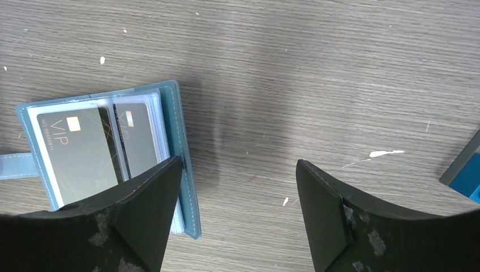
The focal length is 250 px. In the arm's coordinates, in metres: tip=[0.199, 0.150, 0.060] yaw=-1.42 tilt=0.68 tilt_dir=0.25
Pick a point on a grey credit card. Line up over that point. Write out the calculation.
Grey credit card: at (78, 139)
Spot straight below the gripper: (242, 145)
Offset right in the picture ≈ -0.108 m
Offset up in the picture ≈ 0.011 m
Picture right, in the arm's axes = (cos(yaw), sin(yaw)) = (cos(-1.42), sin(-1.42)) = (0.150, -0.989)
Picture up, in the arm's axes = (-sin(yaw), cos(yaw)) = (0.989, 0.150)
Move = offset right × picture right + offset up × picture up = -0.108 × (0.150, -0.989) + 0.011 × (0.989, 0.150) = (-0.005, 0.108) m
Goal = tip + move = (0.199, 0.150) + (-0.005, 0.108) = (0.194, 0.258) m
Distance to move = √((-0.005)² + 0.108²) = 0.108 m
Lined up to begin with (within 0.02 m)? 0.108 ≥ 0.02, so no
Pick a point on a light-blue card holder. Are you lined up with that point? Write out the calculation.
Light-blue card holder: at (20, 164)
Spot straight below the gripper: (242, 145)
Offset right in the picture ≈ -0.190 m
Offset up in the picture ≈ -0.020 m
Picture right, in the arm's axes = (cos(yaw), sin(yaw)) = (cos(-1.42), sin(-1.42)) = (0.150, -0.989)
Picture up, in the arm's axes = (-sin(yaw), cos(yaw)) = (0.989, 0.150)
Move = offset right × picture right + offset up × picture up = -0.190 × (0.150, -0.989) + (-0.020) × (0.989, 0.150) = (-0.048, 0.185) m
Goal = tip + move = (0.199, 0.150) + (-0.048, 0.185) = (0.151, 0.335) m
Distance to move = √((-0.048)² + 0.185²) = 0.191 m
Lined up (within 0.02 m)? 0.191 ≥ 0.02, so no
